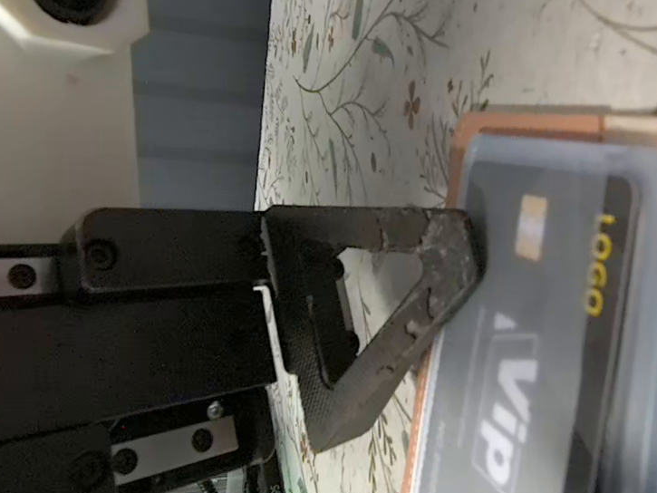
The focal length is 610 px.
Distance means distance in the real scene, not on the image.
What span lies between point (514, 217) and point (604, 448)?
4.6 cm

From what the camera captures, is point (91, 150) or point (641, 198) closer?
point (641, 198)

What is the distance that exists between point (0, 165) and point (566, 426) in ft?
0.474

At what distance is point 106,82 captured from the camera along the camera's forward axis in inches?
6.99

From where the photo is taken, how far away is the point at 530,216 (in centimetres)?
11.2

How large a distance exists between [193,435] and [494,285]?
0.094m

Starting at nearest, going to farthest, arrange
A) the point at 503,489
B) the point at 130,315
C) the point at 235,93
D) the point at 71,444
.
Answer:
the point at 503,489 < the point at 71,444 < the point at 130,315 < the point at 235,93

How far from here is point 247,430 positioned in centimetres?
18.3

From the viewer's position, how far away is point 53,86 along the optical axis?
0.171 m

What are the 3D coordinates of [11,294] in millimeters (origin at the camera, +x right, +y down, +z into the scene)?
(-71, 10, 157)

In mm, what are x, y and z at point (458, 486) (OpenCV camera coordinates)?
(30, 51, 136)

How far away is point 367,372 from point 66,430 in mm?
67

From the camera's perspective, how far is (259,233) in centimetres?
18.8

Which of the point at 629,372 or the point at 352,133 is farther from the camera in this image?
the point at 352,133

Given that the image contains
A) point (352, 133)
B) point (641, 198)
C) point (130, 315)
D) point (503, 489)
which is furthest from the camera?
point (352, 133)

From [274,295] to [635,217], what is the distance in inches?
4.73

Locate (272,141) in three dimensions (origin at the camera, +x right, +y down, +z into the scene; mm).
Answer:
(-41, -78, 496)

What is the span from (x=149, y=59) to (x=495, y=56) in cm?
49.3

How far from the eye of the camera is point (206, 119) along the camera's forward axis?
2.004 ft

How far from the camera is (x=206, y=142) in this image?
0.620m

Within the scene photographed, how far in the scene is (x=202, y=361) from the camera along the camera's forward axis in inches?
6.79

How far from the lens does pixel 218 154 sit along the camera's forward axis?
0.627 metres

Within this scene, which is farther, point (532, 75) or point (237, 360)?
point (237, 360)
